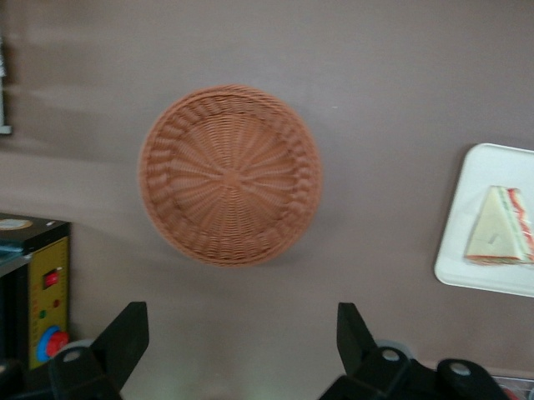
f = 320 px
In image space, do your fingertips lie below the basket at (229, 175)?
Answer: Yes.
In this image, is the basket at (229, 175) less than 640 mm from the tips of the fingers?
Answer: Yes.
